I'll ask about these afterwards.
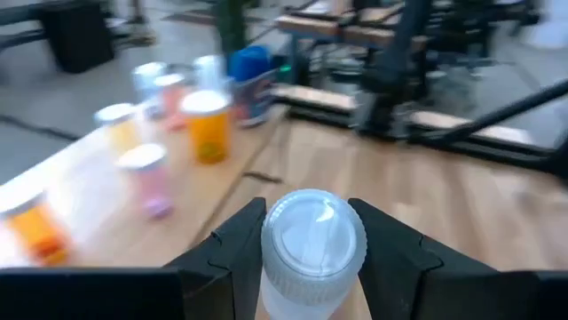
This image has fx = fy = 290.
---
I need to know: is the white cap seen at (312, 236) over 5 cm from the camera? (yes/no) yes
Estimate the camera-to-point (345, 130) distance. 67.6 cm from the camera.
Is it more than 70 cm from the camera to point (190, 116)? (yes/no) no
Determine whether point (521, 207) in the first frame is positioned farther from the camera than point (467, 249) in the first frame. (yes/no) yes
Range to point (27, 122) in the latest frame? I'd estimate 212.8 cm.
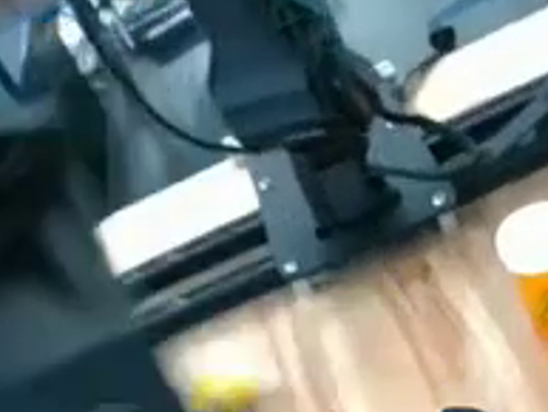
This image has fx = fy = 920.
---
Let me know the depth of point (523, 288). Depth: 49.8 cm.
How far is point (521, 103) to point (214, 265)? Somewhere around 24.7 cm.
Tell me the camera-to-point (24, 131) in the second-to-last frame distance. Around 203.8 cm.
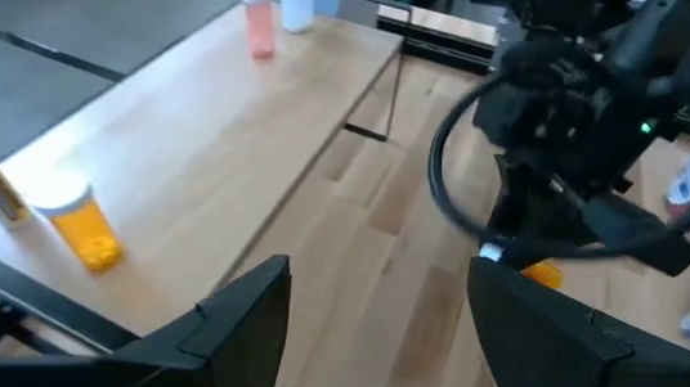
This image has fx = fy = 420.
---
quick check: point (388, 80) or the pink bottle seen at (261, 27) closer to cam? the pink bottle seen at (261, 27)
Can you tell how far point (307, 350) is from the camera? Somewhere near 37.3 cm.
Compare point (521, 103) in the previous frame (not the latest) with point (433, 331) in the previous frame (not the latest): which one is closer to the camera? Closer: point (433, 331) in the previous frame (not the latest)
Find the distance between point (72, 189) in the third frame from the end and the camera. It's roughly 27.1 cm from the lens.
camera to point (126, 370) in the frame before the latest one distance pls Maybe 16.3 cm.
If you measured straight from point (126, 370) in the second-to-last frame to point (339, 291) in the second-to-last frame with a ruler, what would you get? Close to 47.0 cm.
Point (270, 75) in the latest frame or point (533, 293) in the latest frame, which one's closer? Looks like point (533, 293) in the latest frame.
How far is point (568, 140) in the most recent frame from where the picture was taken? Maybe 26.3 cm.
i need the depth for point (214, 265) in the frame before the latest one About 68.5 cm from the camera.
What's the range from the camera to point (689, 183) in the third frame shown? The depth is 48.1 cm.
